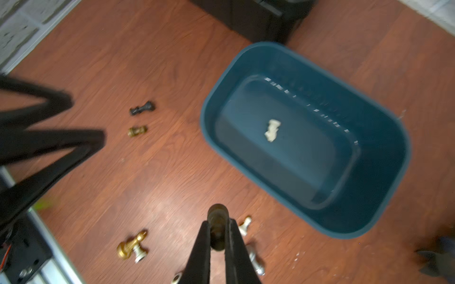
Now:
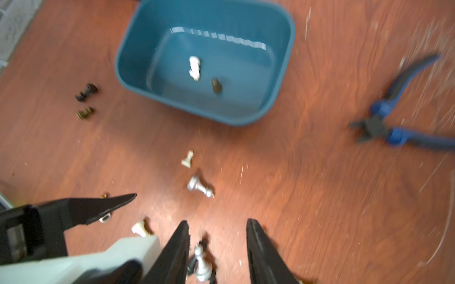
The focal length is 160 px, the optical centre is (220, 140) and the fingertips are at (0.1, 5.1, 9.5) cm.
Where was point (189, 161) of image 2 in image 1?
[246, 229]
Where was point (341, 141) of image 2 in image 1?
[403, 260]
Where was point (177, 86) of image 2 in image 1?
[246, 137]
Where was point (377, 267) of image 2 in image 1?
out of view
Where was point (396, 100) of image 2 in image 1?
out of view
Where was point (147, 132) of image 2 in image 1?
[203, 178]
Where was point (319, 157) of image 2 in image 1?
[378, 268]
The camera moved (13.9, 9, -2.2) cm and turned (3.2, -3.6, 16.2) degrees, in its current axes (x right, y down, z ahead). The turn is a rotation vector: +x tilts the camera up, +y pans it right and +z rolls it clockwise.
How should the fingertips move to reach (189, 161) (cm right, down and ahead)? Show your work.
In image 1: (246, 229)
Lens distortion: small
With the camera's turn undone = (246, 229) rotated by (-3.2, 3.6, -16.2) degrees = (284, 230)
Shift in x = 284 - 189 = 95 px
Pixels from centre = 284 - 220 = 64 px
Depth = (focal length * move right - pixels from centre * move ahead) / shift = (160 * 13.9 - 64 * (-2.2)) / 95 = (2224 - (-140.8)) / 95 = 2364.8 / 95 = 24.9 cm
Right of the camera = (x - centre x) * depth / focal length = (189 - 220) * 24.9 / 160 = -4.8 cm
Down from the camera = (y - centre y) * depth / focal length = (161 - 140) * 24.9 / 160 = 3.3 cm
From the fingertips = (right, down, depth) - fingertips = (-4.8, 3.3, 24.9) - (0.1, 5.1, 9.5) = (-4.9, -1.8, 15.4) cm
Between the fingers? no
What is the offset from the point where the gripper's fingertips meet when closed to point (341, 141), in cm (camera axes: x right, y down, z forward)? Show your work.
In image 1: (403, 260)
Lens distortion: small
With the camera's turn undone = (403, 260) rotated by (-3.2, 3.6, -16.2) degrees = (468, 220)
Shift in x = 468 - 341 = 127 px
Pixels from centre = 468 - 220 = 248 px
Depth = (focal length * move right - pixels from centre * move ahead) / shift = (160 * 13.9 - 248 * (-2.2)) / 127 = (2224 - (-545.6)) / 127 = 2769.6 / 127 = 21.8 cm
Right of the camera = (x - centre x) * depth / focal length = (341 - 220) * 21.8 / 160 = 16.5 cm
Down from the camera = (y - centre y) * depth / focal length = (141 - 140) * 21.8 / 160 = 0.1 cm
From the fingertips = (right, down, depth) - fingertips = (16.5, 0.1, 21.8) - (0.1, 5.1, 9.5) = (16.4, -5.0, 12.3) cm
Between the fingers? no
